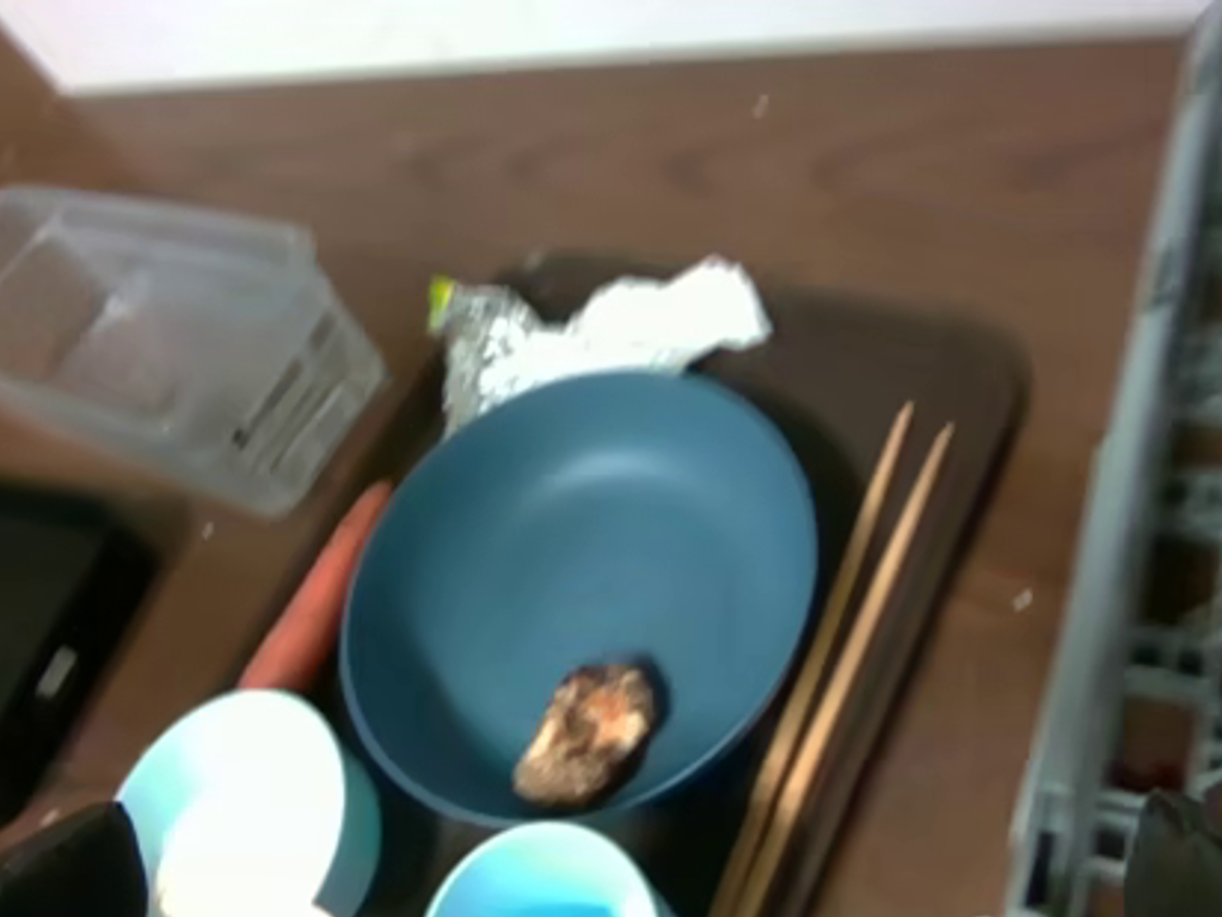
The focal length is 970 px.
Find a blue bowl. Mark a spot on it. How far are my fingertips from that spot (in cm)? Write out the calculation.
Where the fingertips would meet: pixel (638, 883), depth ~ 9.5 cm
Blue bowl: pixel (594, 538), depth ~ 44.6 cm
Forward = object depth - fingertip depth = 44.6 - 9.5 = 35.1 cm
Right of the fingertips ~ -2.1 cm
Down from the fingertips ~ -3.1 cm
Straight-line distance = sqrt(forward**2 + right**2 + down**2) = sqrt(35.1**2 + (-2.1)**2 + (-3.1)**2) = 35.3 cm
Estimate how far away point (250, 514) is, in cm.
54.0
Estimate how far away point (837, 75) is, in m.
0.56
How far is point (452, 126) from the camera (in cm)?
67.2
